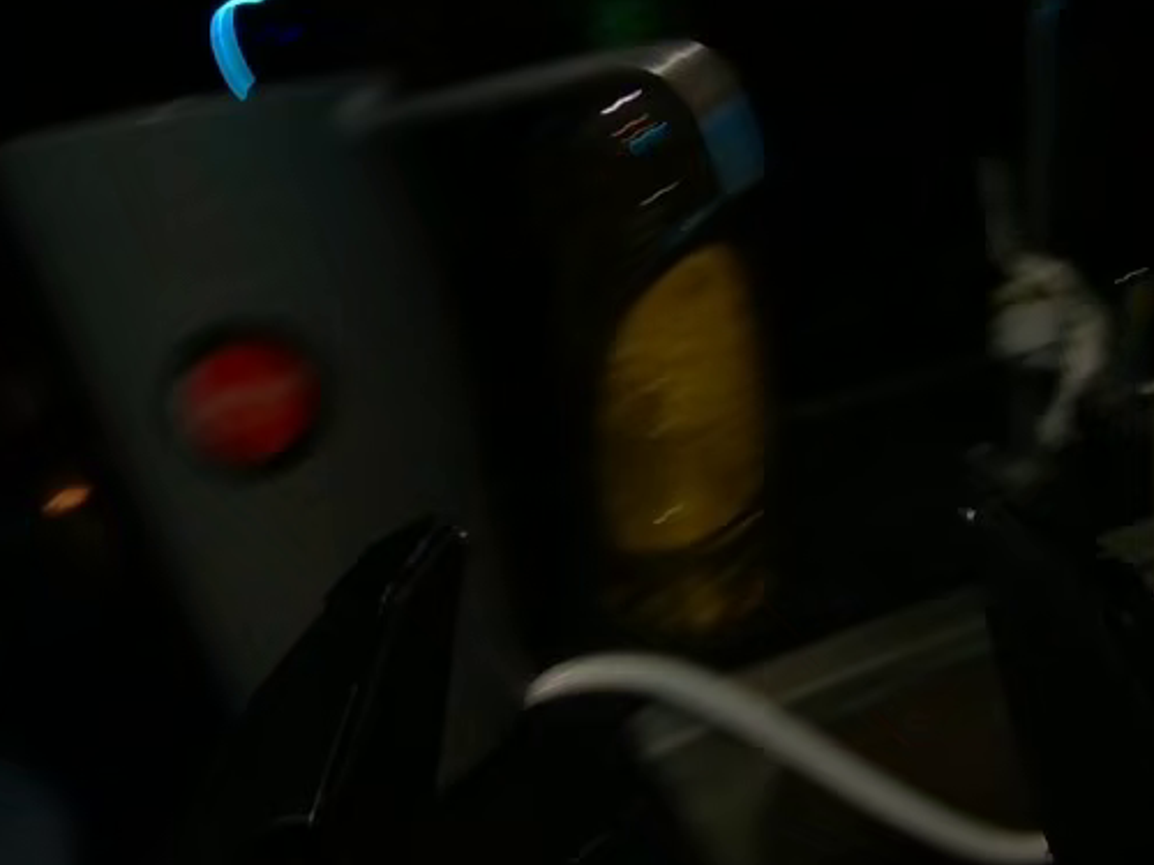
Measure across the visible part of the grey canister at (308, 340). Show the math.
Physical size ≈ 10.5 cm
Edges: (105, 430), (439, 283)
Apparent size = √((439 - 105)² + (430 - 283)²) = 365 px
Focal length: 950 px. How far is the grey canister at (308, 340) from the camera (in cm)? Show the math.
Distance = focal length · physical size / apparent size = 950 · 10.5 / 365 = 27.3 cm
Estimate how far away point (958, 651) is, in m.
0.417
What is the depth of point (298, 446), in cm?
27.0
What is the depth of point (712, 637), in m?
0.415
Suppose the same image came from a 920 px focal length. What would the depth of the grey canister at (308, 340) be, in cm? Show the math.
Distance = focal length · physical size / apparent size = 920 · 10.5 / 365 = 26.5 cm
